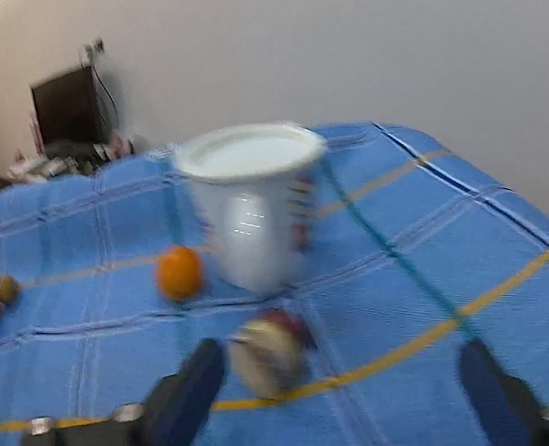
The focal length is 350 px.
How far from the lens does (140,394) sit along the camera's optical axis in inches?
6.85

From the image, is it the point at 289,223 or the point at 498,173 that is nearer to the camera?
the point at 289,223

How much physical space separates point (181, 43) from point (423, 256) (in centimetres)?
141.5

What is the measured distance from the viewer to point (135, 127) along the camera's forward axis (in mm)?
1623

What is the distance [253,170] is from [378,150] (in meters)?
0.177

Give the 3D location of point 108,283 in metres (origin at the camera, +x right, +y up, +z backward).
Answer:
(-0.147, -0.049, -0.273)

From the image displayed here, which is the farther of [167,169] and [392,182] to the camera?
[167,169]

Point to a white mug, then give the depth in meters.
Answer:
(256, 212), 0.194 meters

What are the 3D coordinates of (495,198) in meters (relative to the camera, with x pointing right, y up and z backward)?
(0.160, 0.020, -0.213)

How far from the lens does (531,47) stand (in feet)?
2.327

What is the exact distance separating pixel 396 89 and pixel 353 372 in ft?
3.359

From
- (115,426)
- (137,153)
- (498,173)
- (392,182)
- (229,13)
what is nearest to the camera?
(115,426)

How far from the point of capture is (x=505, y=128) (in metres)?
0.872

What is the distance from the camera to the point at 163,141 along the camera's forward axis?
1.578 meters

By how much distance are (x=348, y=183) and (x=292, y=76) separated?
0.956 meters

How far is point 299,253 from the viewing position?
0.240 meters

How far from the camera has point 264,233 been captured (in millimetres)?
190

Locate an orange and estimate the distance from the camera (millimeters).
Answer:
(179, 273), 238 millimeters

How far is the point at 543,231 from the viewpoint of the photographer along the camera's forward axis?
172 millimetres
